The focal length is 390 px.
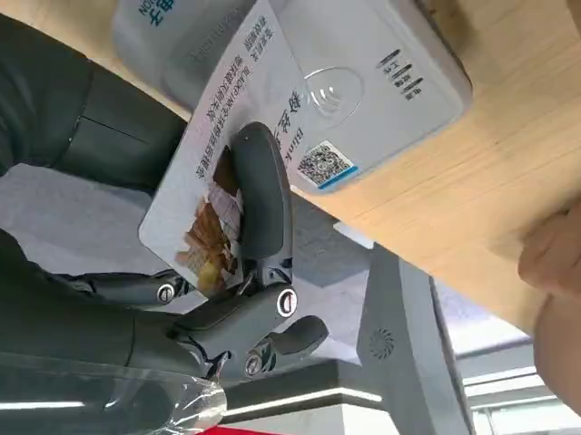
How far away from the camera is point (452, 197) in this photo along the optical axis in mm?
271

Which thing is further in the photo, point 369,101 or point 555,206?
point 555,206

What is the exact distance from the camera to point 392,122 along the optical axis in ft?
0.577

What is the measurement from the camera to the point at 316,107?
16.7 centimetres

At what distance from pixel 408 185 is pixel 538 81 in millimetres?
87

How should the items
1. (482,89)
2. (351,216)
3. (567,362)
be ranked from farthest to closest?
(567,362), (351,216), (482,89)

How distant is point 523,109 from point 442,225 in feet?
0.345

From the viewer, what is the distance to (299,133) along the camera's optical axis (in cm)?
16.8

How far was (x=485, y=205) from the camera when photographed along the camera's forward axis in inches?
10.97

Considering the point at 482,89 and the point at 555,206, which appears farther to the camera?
the point at 555,206

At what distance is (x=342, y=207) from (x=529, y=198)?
0.125 metres

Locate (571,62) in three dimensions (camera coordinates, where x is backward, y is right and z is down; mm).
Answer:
(-193, 131, -73)

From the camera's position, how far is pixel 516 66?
19.2 centimetres

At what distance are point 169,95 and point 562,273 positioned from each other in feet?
0.877

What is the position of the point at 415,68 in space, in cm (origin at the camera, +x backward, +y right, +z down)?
(-15.4, 4.7, -5.7)

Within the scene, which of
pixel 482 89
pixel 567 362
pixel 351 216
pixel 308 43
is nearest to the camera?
pixel 308 43

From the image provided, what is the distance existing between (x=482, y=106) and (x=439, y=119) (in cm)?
5.2

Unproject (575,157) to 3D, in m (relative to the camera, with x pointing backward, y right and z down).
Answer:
(-0.244, 0.168, -0.036)

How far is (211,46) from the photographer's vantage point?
144 millimetres

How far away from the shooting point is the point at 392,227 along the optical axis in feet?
0.970

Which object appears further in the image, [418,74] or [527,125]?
[527,125]

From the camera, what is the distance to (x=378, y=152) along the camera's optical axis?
7.52 inches

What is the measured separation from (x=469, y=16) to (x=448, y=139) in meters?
0.070
